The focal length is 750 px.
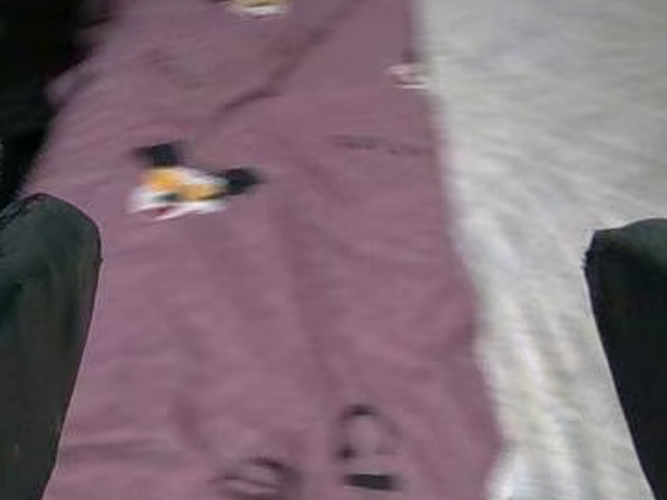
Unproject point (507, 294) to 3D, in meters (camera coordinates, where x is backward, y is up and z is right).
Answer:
(-0.666, -0.038, 0.150)

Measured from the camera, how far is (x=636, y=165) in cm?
83.2

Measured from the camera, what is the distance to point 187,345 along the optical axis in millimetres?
579

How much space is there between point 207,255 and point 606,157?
45.9cm

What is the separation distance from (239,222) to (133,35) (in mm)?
422

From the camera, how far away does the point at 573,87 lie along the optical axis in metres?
0.966

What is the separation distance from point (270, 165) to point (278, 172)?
0.056 feet

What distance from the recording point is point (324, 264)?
65.9 centimetres

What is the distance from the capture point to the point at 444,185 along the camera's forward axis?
0.767 meters

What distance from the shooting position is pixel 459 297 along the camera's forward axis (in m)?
0.632

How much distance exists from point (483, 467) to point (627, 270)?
42.6cm

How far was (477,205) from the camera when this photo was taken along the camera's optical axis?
30.16 inches

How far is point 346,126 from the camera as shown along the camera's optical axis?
83.6cm

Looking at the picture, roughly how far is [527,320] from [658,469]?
0.567 meters

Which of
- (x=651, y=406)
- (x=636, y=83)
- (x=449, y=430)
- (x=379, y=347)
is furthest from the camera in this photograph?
(x=636, y=83)

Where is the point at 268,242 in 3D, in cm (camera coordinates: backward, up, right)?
(-68.5, 0.7, -5.9)

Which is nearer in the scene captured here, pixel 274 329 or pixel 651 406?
pixel 651 406

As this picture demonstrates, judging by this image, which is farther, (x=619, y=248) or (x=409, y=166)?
(x=409, y=166)

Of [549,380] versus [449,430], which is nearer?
[449,430]

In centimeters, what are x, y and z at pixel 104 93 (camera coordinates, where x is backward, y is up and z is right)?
(-87.8, 18.8, -27.4)

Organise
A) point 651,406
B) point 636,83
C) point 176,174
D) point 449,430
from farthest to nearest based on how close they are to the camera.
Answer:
point 636,83 > point 176,174 > point 449,430 > point 651,406

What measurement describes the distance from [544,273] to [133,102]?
0.495m

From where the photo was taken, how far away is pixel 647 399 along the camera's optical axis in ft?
0.304
